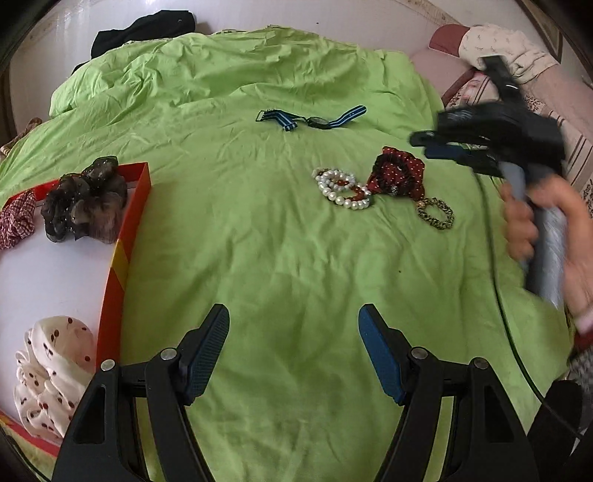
I want to know how far the blue-striped watch at [315, 119] is from the red dotted scrunchie at [398, 174].
Close to 22.0 centimeters.
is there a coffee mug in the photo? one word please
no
What depth does the camera see the red dotted scrunchie at [398, 174] at?
25.4 centimeters from the camera.
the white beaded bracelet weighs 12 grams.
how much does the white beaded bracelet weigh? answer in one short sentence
it weighs 12 grams.
What's the depth of the blue-striped watch at [315, 119] in this frame?
I'd estimate 38.5 centimeters.
Between the red-rimmed white tray at [125, 237] and the point at [174, 179], what's the distance?
Somewhere around 10.3 centimeters.
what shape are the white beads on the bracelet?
small and round
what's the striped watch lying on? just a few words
a green bed sheet
